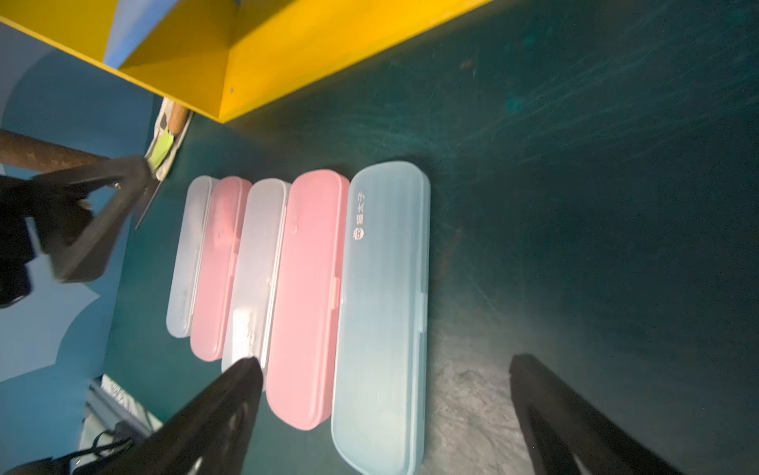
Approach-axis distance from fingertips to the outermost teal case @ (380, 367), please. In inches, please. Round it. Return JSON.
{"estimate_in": 3}

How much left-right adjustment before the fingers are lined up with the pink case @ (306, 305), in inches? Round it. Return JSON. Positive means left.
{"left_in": 3}

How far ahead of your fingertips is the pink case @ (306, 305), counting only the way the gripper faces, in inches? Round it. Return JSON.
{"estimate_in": 5}

